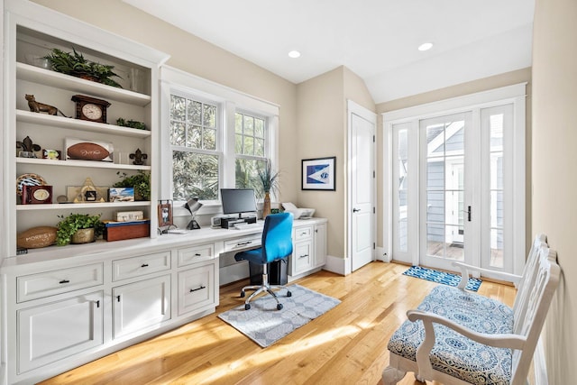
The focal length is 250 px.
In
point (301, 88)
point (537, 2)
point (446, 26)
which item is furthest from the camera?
point (301, 88)

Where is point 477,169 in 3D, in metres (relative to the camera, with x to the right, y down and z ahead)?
(2.56, -0.32, 3.43)

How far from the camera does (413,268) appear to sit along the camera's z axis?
152 inches

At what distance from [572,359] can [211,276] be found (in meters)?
2.34

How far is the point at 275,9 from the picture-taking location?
2.49 m

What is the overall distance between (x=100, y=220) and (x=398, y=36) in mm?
3647

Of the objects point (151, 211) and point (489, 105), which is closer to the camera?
point (151, 211)

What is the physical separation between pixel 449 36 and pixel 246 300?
12.2ft

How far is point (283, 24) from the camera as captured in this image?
2729mm

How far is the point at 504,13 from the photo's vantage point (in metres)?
2.53

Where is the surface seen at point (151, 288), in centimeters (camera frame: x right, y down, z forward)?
(-112, 79, 206)

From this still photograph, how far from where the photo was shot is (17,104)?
6.21 feet

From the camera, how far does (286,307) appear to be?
2611mm

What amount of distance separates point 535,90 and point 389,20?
149cm

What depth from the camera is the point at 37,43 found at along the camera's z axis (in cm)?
196

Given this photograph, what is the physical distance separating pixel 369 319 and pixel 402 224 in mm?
2183

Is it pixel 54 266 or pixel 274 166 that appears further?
pixel 274 166

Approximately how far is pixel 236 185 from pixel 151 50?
179 centimetres

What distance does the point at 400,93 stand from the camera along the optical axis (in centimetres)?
399

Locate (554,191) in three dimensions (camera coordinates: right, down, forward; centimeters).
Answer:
(132, 0, 126)

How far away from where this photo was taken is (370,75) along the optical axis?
391 cm

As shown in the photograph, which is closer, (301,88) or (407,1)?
(407,1)

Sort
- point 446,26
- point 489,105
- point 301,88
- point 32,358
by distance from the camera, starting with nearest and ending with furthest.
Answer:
point 32,358, point 446,26, point 489,105, point 301,88
